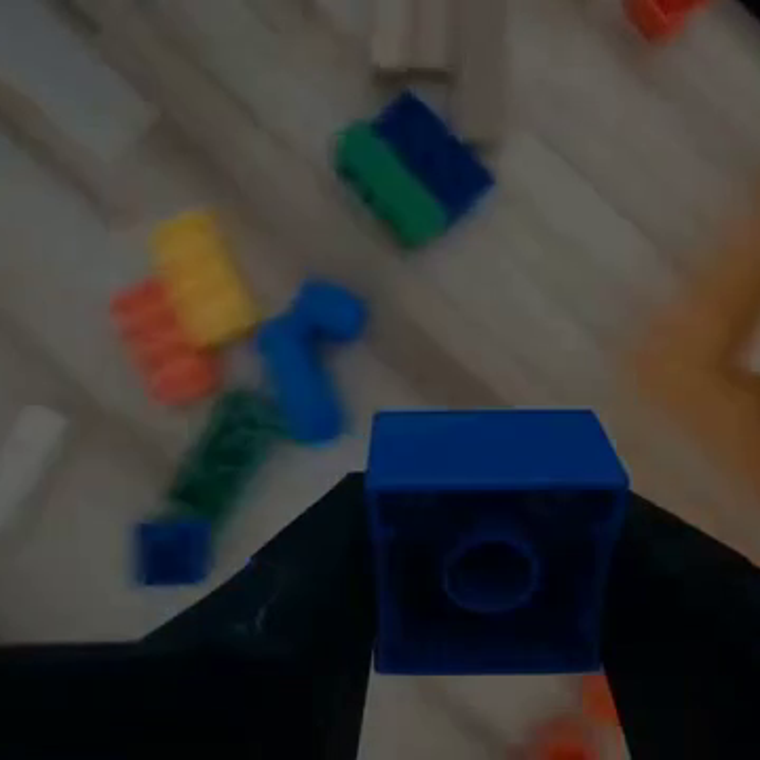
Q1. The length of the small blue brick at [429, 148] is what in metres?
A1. 0.064

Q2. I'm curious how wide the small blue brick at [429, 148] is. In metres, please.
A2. 0.027

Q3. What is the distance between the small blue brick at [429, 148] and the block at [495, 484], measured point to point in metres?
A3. 0.285

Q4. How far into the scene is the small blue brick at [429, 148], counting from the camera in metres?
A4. 0.336

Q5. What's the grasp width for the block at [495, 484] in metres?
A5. 0.031

